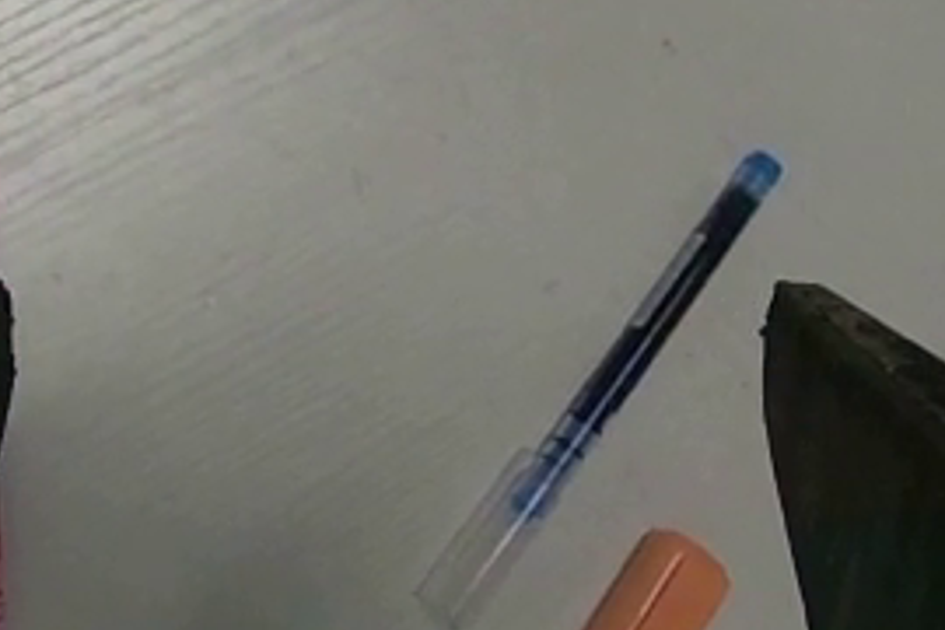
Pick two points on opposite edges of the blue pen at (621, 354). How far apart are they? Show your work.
True size ≈ 14.2 cm
Opposite edges: (436, 618), (762, 155)
Size in pixels = √((762 − 436)² + (618 − 155)²) = 566 px
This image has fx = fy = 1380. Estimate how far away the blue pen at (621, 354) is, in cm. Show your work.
Distance = focal length × true size / size in pixels = 1380 × 14.2 / 566 = 34.6 cm
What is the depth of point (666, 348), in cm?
35.0
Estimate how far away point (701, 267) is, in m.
0.350
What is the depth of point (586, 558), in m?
0.339
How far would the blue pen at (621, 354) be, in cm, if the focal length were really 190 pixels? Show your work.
Distance = focal length × true size / size in pixels = 190 × 14.2 / 566 = 4.8 cm
